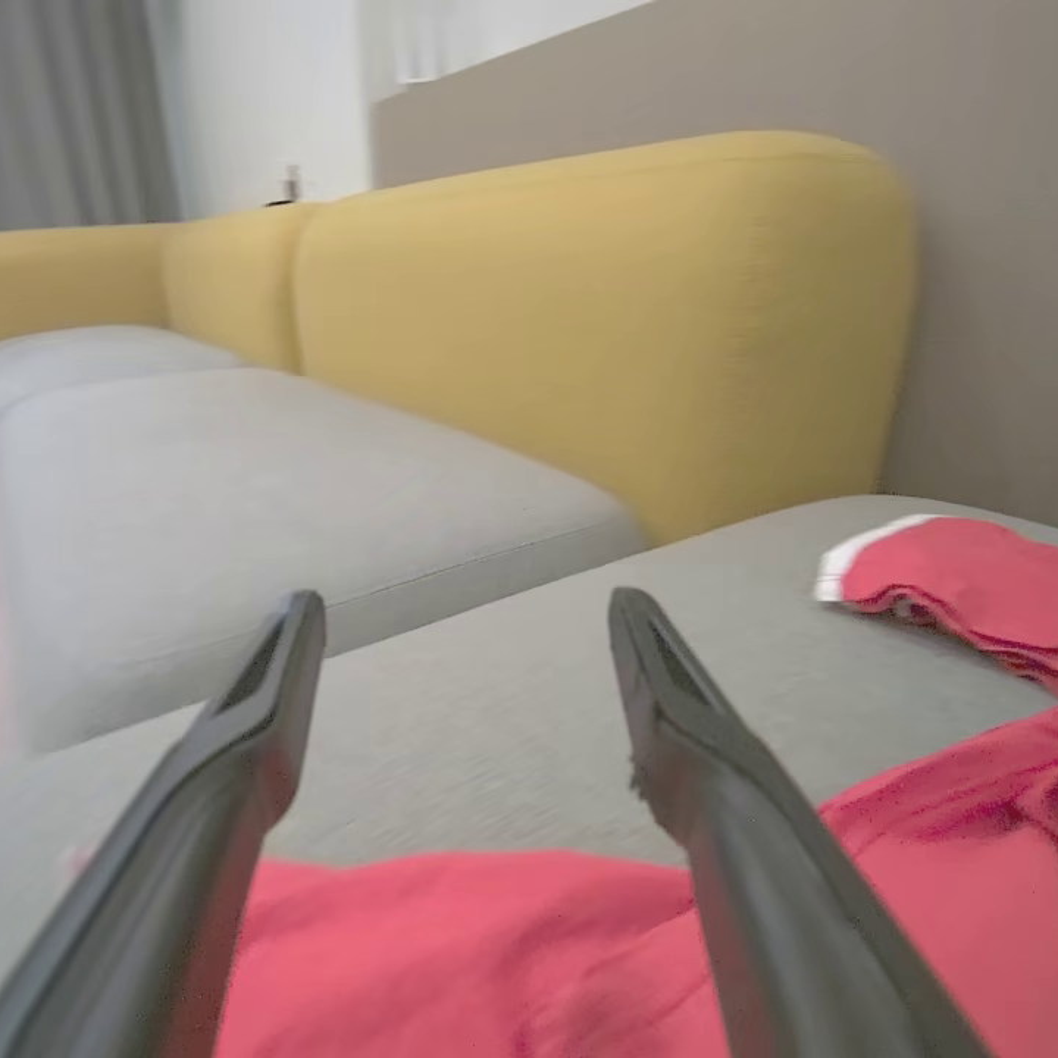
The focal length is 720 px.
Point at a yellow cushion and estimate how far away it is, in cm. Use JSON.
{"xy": [623, 306], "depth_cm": 74.0}
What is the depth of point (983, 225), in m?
0.72
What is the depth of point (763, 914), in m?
0.06
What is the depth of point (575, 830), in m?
0.26
